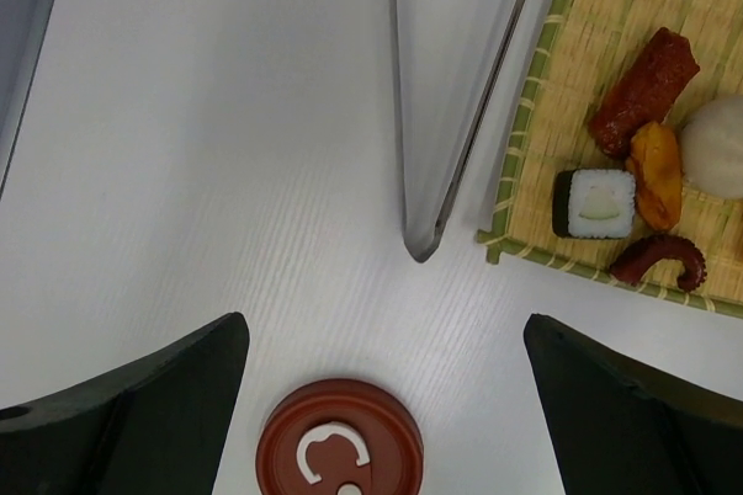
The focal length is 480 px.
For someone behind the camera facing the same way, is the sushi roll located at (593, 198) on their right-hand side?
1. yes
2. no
1
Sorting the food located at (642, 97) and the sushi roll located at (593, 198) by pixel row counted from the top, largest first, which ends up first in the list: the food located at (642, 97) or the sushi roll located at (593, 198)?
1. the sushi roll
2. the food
1
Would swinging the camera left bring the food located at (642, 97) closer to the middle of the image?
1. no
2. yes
1
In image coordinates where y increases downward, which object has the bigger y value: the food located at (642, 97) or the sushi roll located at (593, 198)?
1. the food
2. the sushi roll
2
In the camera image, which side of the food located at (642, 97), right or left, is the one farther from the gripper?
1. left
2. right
2
